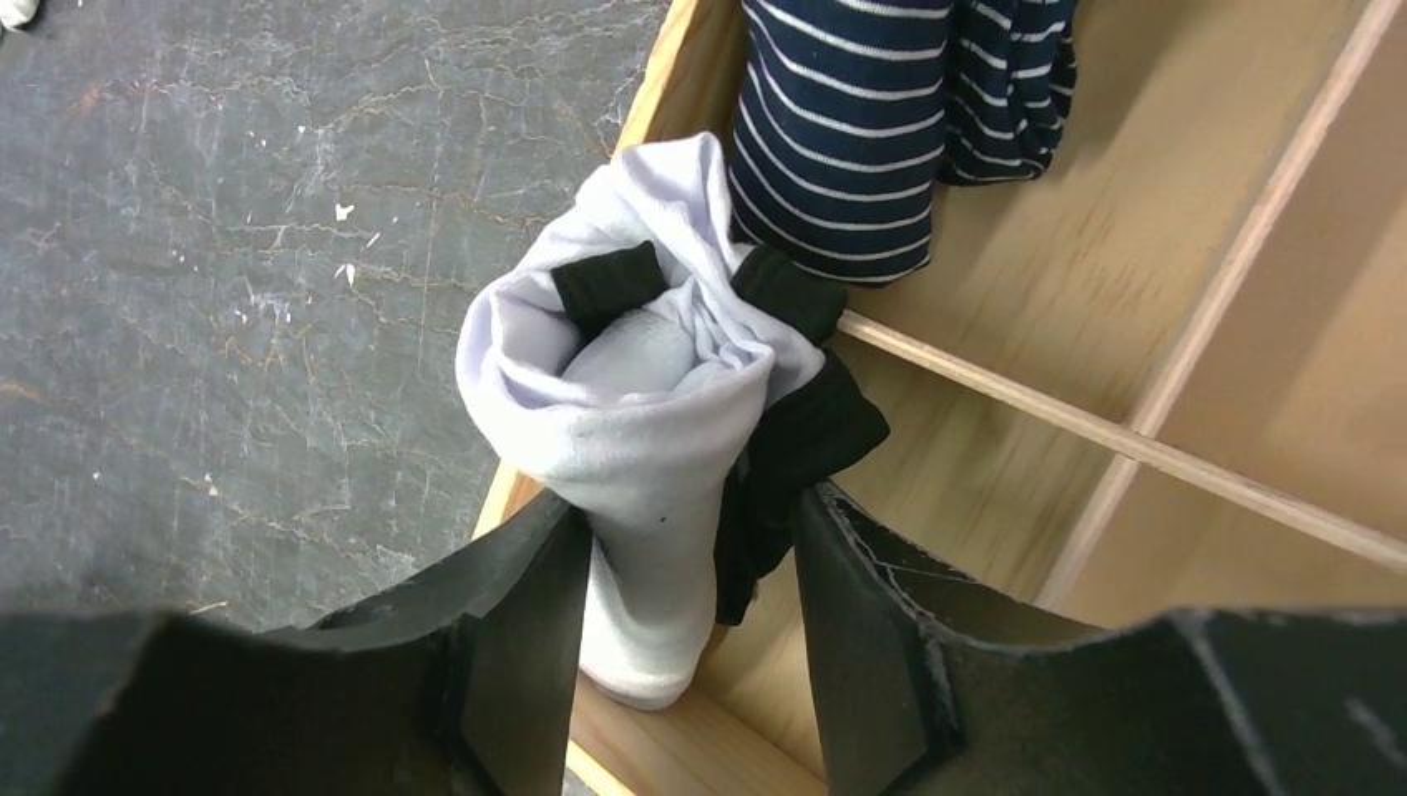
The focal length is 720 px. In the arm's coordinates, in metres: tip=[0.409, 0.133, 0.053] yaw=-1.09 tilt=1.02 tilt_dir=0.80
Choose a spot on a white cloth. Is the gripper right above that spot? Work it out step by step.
White cloth: at (628, 443)
Going straight down, the gripper lands at: (765, 472)
Gap right in the image ≈ 0.011 m, ignoring height (the point only appears left of the landing spot because of the viewpoint)
Gap up in the image ≈ 0.009 m
Image right, in the arm's axes = (cos(yaw), sin(yaw)) = (cos(-1.09), sin(-1.09)) = (0.462, -0.887)
Image up, in the arm's axes = (-sin(yaw), cos(yaw)) = (0.887, 0.462)
Move = gap right × image right + gap up × image up = 0.011 × (0.462, -0.887) + 0.009 × (0.887, 0.462) = (0.013, -0.006) m
Goal = tip + move = (0.409, 0.133) + (0.013, -0.006) = (0.422, 0.127) m
Length of the move = √(0.013² + (-0.006)²) = 0.014 m
Lined up (within 0.02 m)? 0.014 < 0.02, so yes
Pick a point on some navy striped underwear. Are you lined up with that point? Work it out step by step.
Navy striped underwear: at (906, 92)
Going straight down, the gripper lands at: (765, 472)
Gap right in the image ≈ 0.046 m
Gap up in the image ≈ 0.071 m
Image right, in the arm's axes = (cos(yaw), sin(yaw)) = (cos(-1.09), sin(-1.09)) = (0.462, -0.887)
Image up, in the arm's axes = (-sin(yaw), cos(yaw)) = (0.887, 0.462)
Move = gap right × image right + gap up × image up = 0.046 × (0.462, -0.887) + 0.071 × (0.887, 0.462) = (0.084, -0.008) m
Goal = tip + move = (0.409, 0.133) + (0.084, -0.008) = (0.493, 0.125) m
Length of the move = √(0.084² + (-0.008)²) = 0.084 m
Lined up (within 0.02 m)? 0.084 ≥ 0.02, so no
